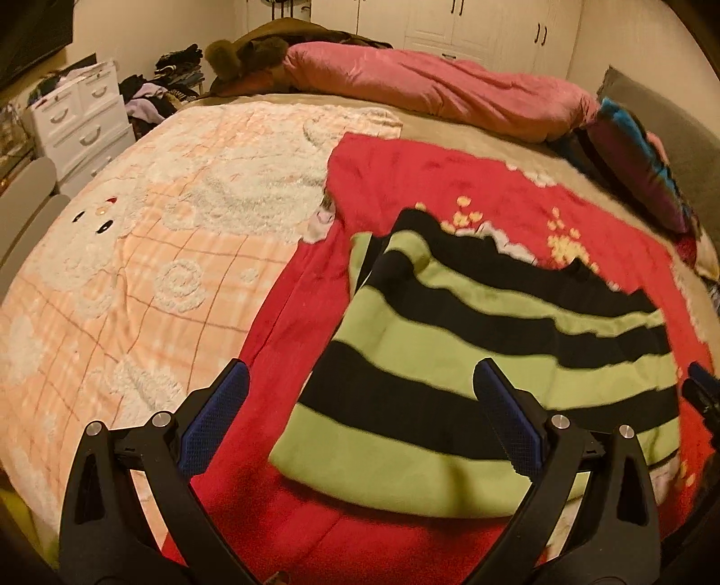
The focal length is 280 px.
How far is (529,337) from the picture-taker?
19.1cm

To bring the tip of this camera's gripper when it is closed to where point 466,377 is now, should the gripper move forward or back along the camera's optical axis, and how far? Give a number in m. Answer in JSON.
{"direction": "forward", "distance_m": 0.038}

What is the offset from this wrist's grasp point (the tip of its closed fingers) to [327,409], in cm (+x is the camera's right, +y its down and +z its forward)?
(-1.6, 2.8, 0.0)

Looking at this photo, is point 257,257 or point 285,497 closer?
point 285,497

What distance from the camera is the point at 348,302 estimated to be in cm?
22.3

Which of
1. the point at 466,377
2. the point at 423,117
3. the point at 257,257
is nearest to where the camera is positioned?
the point at 466,377

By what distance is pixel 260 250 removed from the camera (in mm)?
269

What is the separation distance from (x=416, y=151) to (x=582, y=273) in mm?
300

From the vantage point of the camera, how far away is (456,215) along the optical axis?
0.319 m

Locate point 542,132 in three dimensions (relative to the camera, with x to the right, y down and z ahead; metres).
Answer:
(0.514, -0.435, 0.563)

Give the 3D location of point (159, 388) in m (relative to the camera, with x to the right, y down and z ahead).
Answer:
(-0.162, 0.083, 0.171)

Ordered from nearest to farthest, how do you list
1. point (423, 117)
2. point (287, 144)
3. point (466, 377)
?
point (466, 377) → point (287, 144) → point (423, 117)

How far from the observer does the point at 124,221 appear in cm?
28.5

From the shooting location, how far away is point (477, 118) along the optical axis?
57.7 cm

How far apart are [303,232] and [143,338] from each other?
0.650ft

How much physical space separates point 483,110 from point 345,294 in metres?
0.653

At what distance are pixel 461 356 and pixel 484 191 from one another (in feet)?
0.907

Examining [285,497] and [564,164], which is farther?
[564,164]

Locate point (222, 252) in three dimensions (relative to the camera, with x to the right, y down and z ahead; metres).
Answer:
(-0.144, -0.036, 0.264)

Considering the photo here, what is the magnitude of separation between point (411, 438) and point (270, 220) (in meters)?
0.263

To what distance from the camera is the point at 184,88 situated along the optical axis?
123.5 cm

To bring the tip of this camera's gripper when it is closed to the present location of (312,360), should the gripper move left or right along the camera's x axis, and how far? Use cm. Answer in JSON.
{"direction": "left", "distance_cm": 3.2}

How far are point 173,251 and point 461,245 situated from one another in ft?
1.010

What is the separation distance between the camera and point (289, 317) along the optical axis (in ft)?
0.680

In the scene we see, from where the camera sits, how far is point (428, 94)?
1.850ft

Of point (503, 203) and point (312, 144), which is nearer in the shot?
point (503, 203)

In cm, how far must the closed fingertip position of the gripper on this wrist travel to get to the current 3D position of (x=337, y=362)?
2.0
